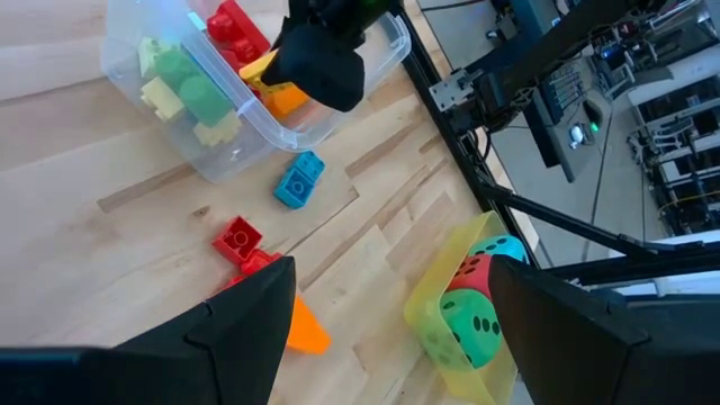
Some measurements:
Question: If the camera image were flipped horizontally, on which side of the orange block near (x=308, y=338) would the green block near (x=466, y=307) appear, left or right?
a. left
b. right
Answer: a

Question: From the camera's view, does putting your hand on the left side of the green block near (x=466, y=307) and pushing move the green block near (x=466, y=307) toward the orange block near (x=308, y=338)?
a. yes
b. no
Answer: b

